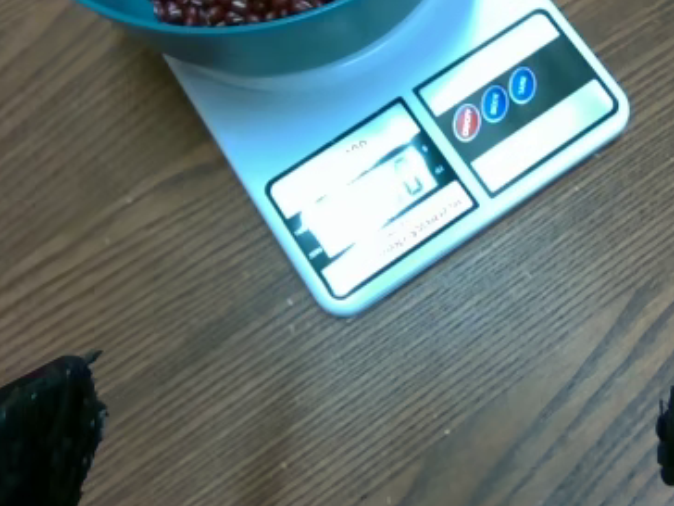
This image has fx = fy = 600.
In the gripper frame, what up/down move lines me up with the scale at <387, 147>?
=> 25 millimeters down
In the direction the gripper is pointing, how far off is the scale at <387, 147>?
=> 158 millimeters
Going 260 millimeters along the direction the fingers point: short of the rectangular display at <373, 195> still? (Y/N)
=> N
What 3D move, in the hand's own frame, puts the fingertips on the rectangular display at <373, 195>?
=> 8 millimeters left, 41 millimeters down, 145 millimeters forward
